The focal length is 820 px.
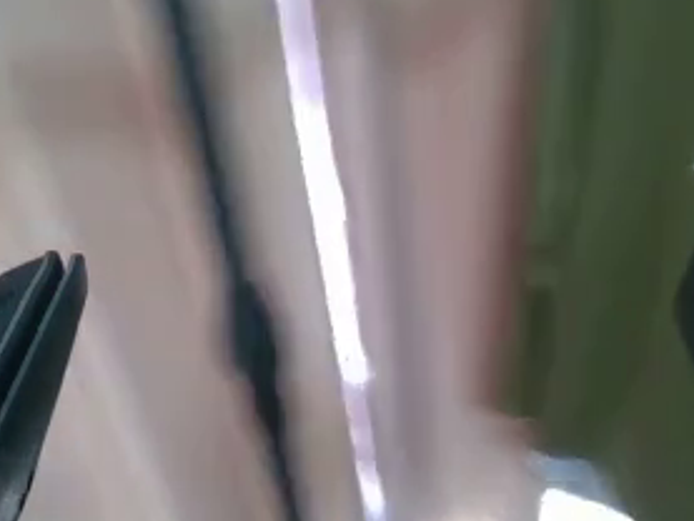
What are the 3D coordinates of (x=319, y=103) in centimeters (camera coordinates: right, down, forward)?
(-2.4, -12.7, 67.1)

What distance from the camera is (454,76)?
70.3 cm

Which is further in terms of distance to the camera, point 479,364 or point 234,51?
point 479,364

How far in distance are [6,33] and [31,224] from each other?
15.8cm

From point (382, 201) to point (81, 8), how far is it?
0.301 meters

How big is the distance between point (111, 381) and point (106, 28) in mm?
342

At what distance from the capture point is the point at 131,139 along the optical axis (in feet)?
2.161

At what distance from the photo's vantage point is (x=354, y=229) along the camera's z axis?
0.748 metres

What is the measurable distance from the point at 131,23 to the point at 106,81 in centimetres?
4.8

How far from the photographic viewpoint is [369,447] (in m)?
0.918

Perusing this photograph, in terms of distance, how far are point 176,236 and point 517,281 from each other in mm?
354

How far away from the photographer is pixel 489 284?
84.3 centimetres

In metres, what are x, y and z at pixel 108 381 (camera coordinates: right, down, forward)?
(-0.233, 0.118, 0.777)

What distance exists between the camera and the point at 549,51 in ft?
2.304

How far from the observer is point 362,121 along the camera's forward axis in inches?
27.26

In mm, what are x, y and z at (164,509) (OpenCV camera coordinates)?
(-207, 280, 892)

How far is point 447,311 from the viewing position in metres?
0.852

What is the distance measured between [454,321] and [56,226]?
414mm

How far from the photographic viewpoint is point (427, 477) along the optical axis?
988 millimetres
